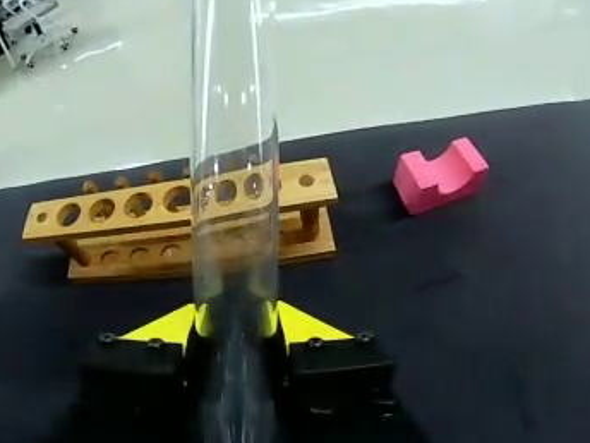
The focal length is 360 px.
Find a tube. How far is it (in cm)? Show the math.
Location: (232, 162)
Endpoints: (192, 244), (278, 244)
Apparent size = 278 - 192 = 86 px
True size ~ 2.2 cm
Depth = focal length * true size / apparent size = 360 * 2.2 / 86 = 9.2 cm
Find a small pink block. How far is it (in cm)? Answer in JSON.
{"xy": [427, 186], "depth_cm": 27.3}
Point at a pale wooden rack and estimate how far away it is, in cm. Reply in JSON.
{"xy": [126, 230], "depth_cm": 23.8}
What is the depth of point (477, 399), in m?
0.185
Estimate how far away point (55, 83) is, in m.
2.237
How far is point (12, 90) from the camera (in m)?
2.341
